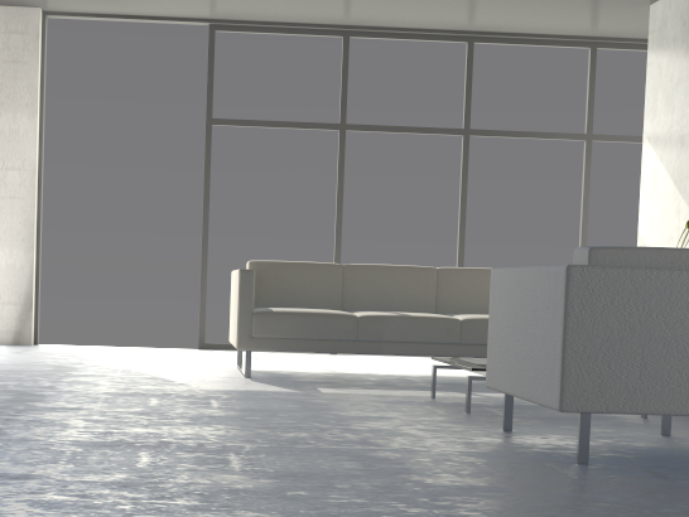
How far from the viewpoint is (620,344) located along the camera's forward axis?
3.41 m

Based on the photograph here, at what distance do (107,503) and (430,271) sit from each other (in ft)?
14.8

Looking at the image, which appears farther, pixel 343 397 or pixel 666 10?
pixel 666 10

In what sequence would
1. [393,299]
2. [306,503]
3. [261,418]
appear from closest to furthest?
[306,503], [261,418], [393,299]

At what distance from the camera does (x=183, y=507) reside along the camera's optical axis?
2429mm

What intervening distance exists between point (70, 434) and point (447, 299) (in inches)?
144

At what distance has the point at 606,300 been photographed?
11.2ft

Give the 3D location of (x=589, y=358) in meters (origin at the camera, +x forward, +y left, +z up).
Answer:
(3.39, -0.72, -0.30)

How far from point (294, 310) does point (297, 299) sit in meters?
0.58

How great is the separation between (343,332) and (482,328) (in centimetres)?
76

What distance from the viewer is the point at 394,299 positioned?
22.2ft

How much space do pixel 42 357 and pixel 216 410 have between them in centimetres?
293

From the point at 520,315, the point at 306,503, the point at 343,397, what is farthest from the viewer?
the point at 343,397

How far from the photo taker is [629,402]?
3406 mm

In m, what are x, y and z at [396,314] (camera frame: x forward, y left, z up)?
(6.18, -0.28, -0.31)

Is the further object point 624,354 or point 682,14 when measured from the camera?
point 682,14

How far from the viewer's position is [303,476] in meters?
2.93

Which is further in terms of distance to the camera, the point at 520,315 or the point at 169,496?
the point at 520,315

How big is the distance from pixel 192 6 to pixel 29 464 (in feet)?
19.0

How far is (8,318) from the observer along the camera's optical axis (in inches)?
320

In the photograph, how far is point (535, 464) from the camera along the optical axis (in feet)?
11.0

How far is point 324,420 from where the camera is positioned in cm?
422

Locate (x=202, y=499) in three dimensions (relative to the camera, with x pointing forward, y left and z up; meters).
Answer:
(2.53, 0.32, -0.56)
